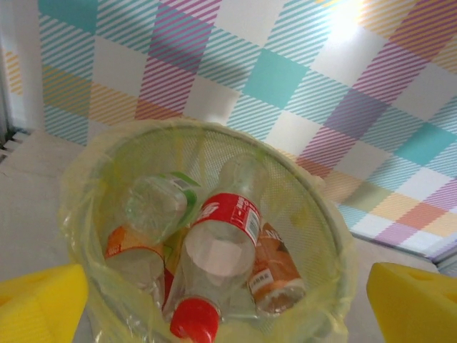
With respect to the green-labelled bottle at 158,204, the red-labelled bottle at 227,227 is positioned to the right in the frame.
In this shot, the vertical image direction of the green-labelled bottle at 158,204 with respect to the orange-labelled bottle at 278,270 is up.
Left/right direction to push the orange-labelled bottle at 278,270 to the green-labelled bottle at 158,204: left.
